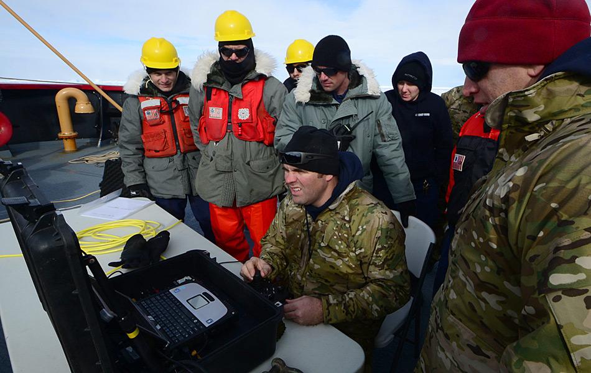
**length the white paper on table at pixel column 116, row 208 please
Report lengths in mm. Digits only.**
314

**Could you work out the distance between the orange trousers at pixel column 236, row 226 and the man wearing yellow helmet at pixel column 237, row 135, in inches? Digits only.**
18.0

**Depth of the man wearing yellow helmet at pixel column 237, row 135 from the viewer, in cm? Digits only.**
176.6

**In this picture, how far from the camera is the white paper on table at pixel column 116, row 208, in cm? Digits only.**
164.9

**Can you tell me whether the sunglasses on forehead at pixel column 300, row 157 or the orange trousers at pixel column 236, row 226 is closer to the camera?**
sunglasses on forehead

